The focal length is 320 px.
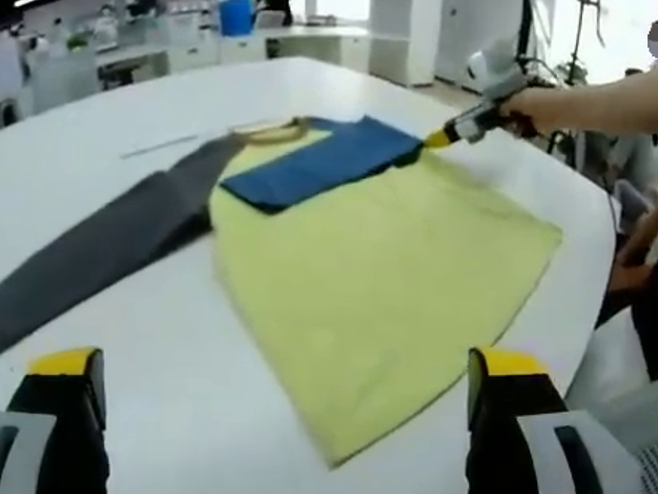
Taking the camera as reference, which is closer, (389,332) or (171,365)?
(171,365)

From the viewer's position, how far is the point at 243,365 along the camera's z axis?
0.637 feet

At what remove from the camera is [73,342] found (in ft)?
0.574

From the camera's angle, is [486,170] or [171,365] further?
[486,170]

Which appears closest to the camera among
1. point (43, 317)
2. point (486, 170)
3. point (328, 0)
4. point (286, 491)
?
point (286, 491)

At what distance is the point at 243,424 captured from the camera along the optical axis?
164mm

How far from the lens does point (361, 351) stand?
0.692ft

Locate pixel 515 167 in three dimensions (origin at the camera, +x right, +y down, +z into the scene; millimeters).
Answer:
(331, -128, 471)

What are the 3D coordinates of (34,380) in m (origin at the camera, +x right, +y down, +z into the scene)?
(-0.086, 0.044, 0.058)

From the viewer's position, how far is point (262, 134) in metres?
0.462

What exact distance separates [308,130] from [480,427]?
487 mm

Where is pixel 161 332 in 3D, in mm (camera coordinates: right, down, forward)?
(-119, 65, 201)

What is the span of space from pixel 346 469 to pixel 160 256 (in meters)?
0.229

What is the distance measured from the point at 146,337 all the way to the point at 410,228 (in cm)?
26.1

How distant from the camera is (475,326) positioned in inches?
9.13

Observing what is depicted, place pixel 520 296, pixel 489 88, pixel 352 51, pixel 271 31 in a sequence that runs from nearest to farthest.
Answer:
pixel 520 296 < pixel 489 88 < pixel 271 31 < pixel 352 51

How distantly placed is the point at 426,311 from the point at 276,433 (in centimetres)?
14.4

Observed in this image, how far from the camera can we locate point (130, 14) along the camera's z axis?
12.371ft

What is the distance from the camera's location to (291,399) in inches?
7.12

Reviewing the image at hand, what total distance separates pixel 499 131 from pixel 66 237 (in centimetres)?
80.6

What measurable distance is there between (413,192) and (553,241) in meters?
0.197

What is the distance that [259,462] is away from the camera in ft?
0.484

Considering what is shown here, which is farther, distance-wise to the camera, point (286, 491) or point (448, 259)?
point (448, 259)
